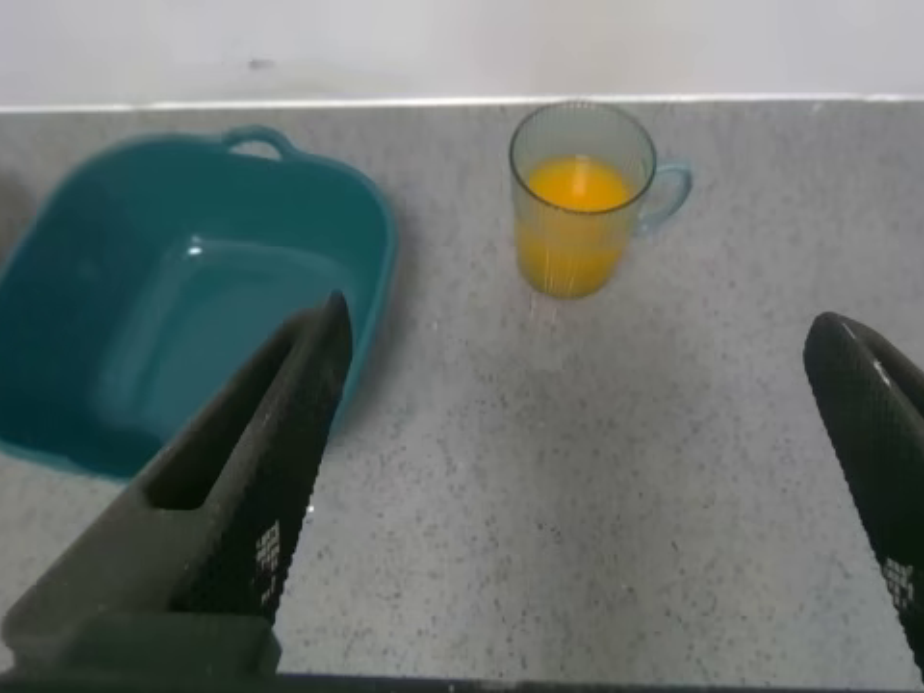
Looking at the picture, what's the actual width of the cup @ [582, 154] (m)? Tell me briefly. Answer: The estimated width of the cup @ [582, 154] is 0.105 m.
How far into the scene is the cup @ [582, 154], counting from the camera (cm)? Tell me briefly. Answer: The distance between the lens and the cup @ [582, 154] is 39.4 cm.
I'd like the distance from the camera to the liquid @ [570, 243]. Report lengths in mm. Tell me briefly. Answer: From the lens, the liquid @ [570, 243] is about 373 mm away.
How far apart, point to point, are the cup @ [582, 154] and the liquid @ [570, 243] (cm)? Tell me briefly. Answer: The distance of the cup @ [582, 154] from the liquid @ [570, 243] is about 6.4 cm.
